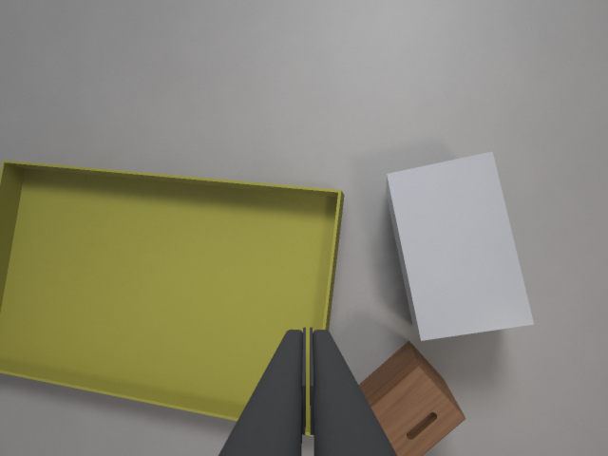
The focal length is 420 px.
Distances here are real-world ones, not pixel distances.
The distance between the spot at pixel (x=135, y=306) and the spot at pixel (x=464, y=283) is 25.0 centimeters.
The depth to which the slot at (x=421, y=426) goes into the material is 0.5 centimeters.
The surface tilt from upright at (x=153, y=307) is 90°.
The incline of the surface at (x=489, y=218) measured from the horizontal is 0°.
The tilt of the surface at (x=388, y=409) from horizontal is 0°.
